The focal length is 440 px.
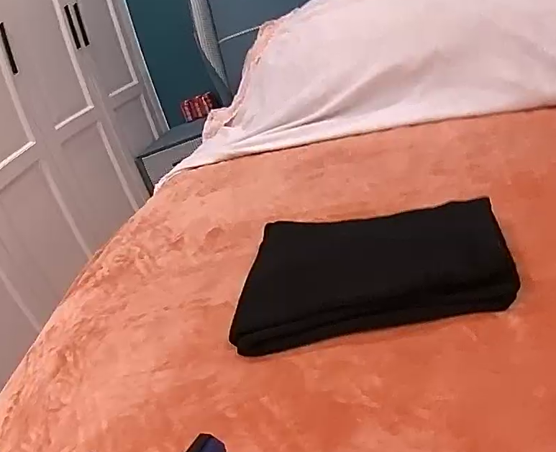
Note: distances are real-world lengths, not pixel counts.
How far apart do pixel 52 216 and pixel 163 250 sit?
93.8 cm

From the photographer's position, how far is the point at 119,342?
620 millimetres

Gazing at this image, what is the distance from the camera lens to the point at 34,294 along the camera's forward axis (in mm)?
1387

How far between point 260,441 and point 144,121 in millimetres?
2078

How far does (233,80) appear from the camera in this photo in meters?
1.90

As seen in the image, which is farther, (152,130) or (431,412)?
(152,130)

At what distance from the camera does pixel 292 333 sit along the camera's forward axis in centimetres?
47.1

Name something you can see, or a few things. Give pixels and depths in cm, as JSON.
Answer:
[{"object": "pants", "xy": [376, 279], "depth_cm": 46.8}]

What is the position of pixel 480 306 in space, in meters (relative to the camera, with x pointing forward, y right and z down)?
(0.411, 0.206, 0.079)

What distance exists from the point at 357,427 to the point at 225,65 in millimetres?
1797

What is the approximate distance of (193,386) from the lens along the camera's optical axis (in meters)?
0.48

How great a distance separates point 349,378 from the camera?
15.89 inches

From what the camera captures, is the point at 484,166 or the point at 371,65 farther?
the point at 371,65

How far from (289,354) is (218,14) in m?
1.76

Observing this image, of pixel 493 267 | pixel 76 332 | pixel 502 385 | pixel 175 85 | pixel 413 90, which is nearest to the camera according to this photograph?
pixel 502 385

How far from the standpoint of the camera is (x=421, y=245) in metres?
0.49

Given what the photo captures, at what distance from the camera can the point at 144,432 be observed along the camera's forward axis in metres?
0.44

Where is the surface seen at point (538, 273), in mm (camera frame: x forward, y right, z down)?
(430, 288, 47)
